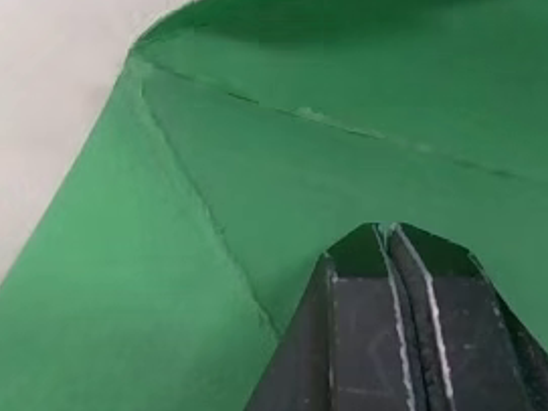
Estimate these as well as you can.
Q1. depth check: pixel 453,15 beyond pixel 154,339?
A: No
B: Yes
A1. B

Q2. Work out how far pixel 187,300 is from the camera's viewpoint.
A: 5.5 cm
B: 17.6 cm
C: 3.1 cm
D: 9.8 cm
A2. D

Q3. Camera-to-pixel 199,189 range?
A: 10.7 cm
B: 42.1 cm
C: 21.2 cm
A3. A

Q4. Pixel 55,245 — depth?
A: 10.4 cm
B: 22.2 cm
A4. A

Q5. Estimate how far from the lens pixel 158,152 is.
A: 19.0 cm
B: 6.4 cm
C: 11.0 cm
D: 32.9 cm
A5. C

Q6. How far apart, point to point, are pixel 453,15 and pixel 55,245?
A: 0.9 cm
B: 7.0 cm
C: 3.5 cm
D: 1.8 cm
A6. B

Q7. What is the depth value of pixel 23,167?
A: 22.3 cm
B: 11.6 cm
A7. B

